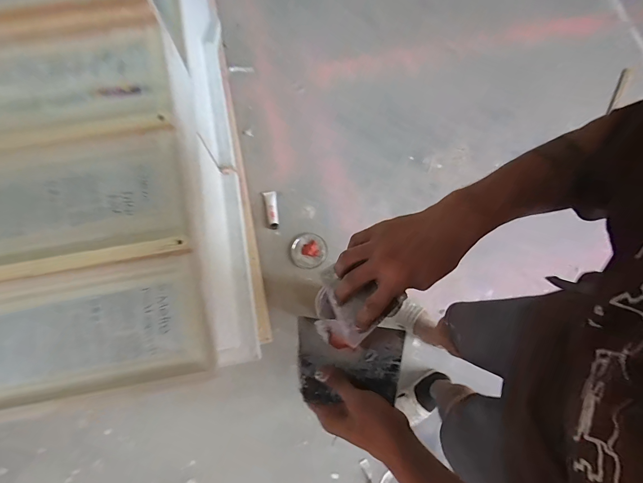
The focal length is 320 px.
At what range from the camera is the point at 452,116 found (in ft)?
5.34

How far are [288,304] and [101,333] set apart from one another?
855 millimetres

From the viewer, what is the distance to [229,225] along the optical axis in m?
1.02

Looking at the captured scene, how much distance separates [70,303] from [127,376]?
139 mm

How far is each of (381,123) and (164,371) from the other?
136.2 cm

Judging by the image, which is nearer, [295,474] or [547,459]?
[547,459]

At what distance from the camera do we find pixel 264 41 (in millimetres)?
1607

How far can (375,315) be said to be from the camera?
1.209ft

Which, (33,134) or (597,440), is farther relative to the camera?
(33,134)

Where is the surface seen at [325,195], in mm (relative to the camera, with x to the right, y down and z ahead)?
(15, -197, 1382)

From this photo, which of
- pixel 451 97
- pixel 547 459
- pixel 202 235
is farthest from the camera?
pixel 451 97

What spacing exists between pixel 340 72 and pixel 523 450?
64.40 inches

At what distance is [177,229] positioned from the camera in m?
0.50

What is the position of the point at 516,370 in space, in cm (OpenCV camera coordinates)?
(32.5, 21.5, 54.5)

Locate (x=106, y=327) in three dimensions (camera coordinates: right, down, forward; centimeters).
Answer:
(-32.4, 12.9, 48.4)

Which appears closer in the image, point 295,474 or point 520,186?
point 520,186

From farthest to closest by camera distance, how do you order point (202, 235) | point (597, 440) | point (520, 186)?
1. point (202, 235)
2. point (520, 186)
3. point (597, 440)

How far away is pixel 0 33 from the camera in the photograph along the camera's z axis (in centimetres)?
51.0

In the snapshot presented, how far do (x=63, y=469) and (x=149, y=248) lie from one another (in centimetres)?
118.3

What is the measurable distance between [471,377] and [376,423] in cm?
98.0

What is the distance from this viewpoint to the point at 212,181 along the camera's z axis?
1005 mm

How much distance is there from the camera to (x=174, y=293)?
0.50 meters

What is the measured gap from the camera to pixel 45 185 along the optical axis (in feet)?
1.63
